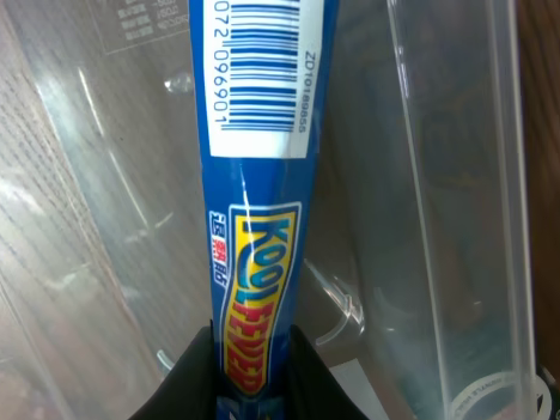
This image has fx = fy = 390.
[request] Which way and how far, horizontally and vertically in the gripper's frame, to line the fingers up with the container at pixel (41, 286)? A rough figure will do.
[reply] Left: 10 centimeters and down: 3 centimeters
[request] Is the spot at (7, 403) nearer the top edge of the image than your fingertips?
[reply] No
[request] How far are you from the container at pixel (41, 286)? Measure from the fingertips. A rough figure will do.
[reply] Around 13 centimeters
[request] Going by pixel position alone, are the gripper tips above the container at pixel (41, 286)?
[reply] No
